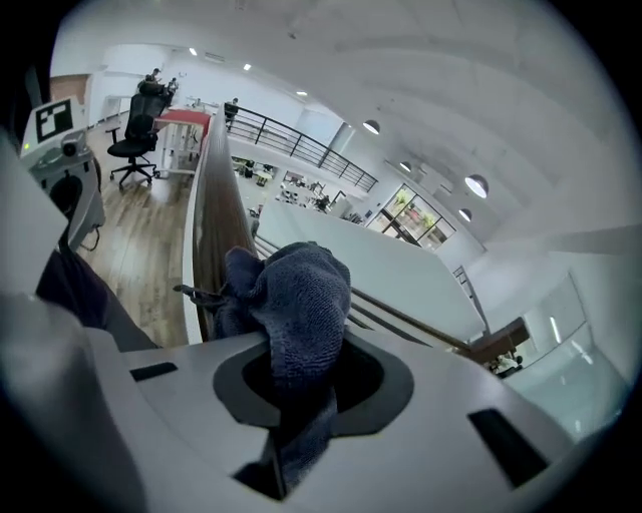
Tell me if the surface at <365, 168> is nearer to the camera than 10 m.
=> yep
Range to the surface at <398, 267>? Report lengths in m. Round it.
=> about 1.3 m
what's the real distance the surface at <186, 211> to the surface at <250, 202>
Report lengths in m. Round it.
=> about 6.1 m
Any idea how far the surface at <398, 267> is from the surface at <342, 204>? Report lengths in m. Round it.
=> about 7.4 m
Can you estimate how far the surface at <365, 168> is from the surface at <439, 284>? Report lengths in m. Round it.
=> about 6.8 m
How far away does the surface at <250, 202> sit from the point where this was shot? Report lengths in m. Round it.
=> about 6.6 m
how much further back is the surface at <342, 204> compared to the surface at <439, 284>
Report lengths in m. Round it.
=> about 7.1 m
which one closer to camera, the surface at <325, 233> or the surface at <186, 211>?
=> the surface at <186, 211>
